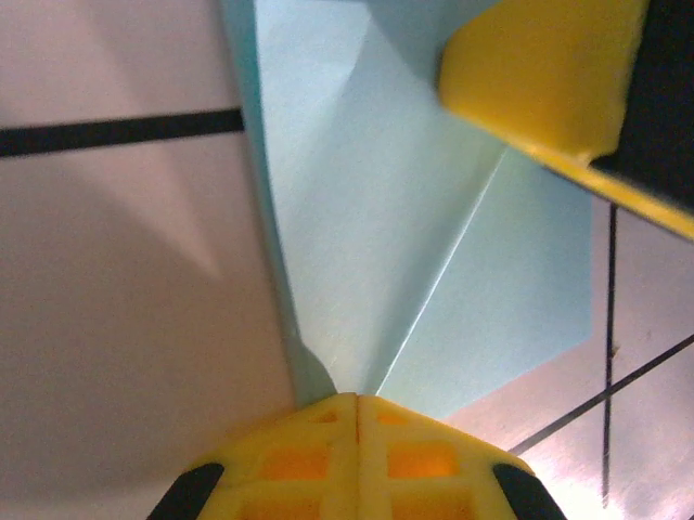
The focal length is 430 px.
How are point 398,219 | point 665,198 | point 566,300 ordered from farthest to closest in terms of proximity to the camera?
point 566,300 > point 398,219 > point 665,198

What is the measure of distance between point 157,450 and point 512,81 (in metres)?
0.089

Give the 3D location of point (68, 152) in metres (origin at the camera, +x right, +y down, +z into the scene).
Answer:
(-0.040, -0.016, 0.062)

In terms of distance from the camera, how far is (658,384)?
0.539 ft

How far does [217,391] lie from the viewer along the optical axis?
0.259 ft

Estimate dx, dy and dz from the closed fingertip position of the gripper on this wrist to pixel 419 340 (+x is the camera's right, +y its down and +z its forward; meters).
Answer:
(0.016, -0.016, 0.007)

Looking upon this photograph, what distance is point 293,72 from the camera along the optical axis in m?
0.075

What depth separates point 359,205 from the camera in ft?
0.284

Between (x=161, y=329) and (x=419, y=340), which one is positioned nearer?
(x=161, y=329)

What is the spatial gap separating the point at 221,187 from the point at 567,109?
0.057m

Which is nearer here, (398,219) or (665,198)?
(665,198)

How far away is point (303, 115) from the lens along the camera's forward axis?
0.255 ft

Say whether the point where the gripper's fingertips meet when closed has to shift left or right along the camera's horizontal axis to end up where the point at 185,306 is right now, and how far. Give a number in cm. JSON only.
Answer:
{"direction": "left", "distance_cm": 2.9}

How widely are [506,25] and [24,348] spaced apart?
0.307ft

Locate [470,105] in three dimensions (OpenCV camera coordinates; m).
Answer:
(0.024, -0.030, 0.081)

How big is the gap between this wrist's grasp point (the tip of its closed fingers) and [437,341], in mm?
28

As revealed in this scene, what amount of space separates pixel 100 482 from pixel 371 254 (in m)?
0.064

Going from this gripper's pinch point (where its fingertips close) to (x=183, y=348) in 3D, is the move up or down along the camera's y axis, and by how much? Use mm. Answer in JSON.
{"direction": "up", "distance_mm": 19}

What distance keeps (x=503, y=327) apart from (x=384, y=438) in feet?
0.187

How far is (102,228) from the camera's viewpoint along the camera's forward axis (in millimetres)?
65

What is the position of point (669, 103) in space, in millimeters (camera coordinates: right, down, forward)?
(44, -22, 58)

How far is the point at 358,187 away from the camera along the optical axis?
0.086 m

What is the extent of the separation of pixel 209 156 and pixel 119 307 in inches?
1.12

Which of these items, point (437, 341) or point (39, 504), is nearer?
point (39, 504)

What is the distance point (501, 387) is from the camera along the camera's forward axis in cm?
11.8

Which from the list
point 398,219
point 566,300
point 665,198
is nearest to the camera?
point 665,198

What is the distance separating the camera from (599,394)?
0.473ft
